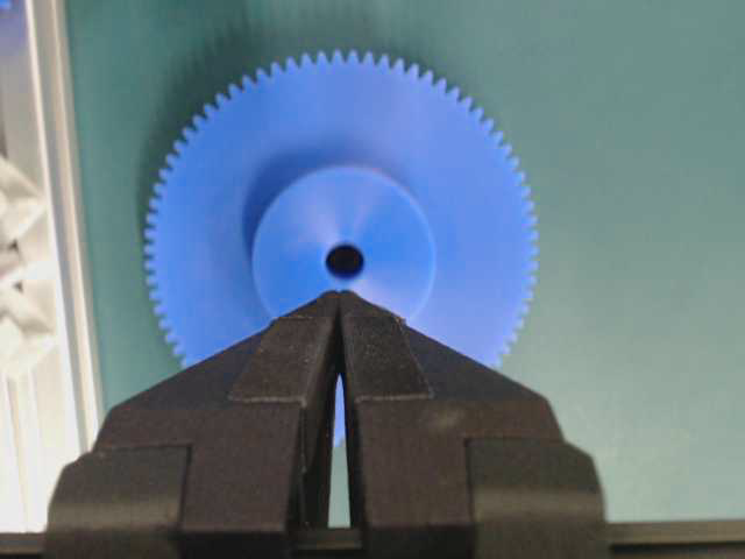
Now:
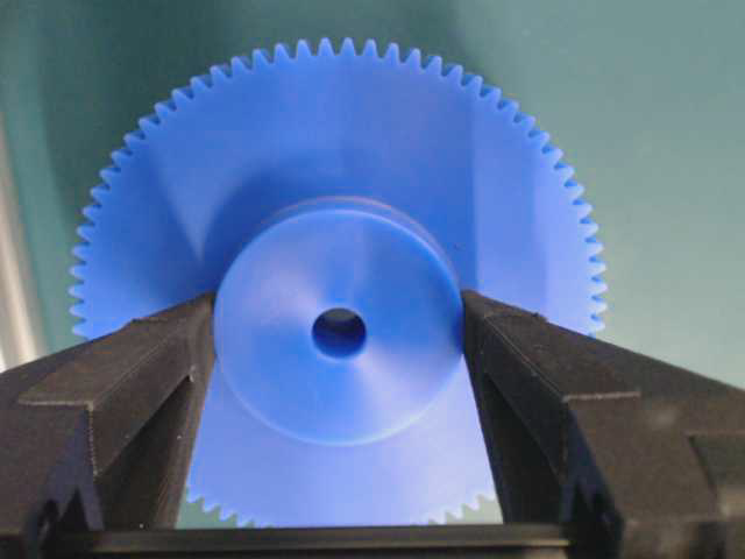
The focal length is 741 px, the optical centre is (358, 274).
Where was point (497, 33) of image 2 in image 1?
[486, 41]
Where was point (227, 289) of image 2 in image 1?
[264, 215]
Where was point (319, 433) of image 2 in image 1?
hidden
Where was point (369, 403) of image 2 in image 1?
hidden
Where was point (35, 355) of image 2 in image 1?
[78, 299]
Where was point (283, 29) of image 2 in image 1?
[308, 30]
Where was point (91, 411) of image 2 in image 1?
on the gripper
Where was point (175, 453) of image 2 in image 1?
on the gripper
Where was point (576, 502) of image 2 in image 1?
on the gripper
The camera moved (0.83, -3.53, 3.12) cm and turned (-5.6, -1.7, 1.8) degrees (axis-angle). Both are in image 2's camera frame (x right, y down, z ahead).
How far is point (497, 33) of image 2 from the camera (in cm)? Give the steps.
Same point in image 1: (486, 41)
Lens distortion: small
Without the rotation = (486, 41) rotated by (5.6, 1.7, -1.8) degrees = (505, -47)
Parallax in y = -47 - 33 = -80 px
Pixels from centre = -47 - 274 = -321 px
Depth = (focal length * move down - pixels from centre * move ahead) / parallax = (741 * (-3.53) - (-321) * 3.12) / (-80) = (-2615.73 - (-1001.52)) / (-80) = -1614.21 / (-80) = 20.2 cm
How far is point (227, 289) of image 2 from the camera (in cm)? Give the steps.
Same point in image 1: (264, 215)
Lens distortion: small
Without the rotation = (264, 215) rotated by (5.6, 1.7, -1.8) degrees = (282, 144)
Parallax in y = 144 - 289 = -145 px
Pixels from centre = 144 - 274 = -130 px
Depth = (focal length * move down - pixels from centre * move ahead) / parallax = (741 * (-3.53) - (-130) * 3.12) / (-145) = (-2615.73 - (-405.6)) / (-145) = -2210.13 / (-145) = 15.2 cm
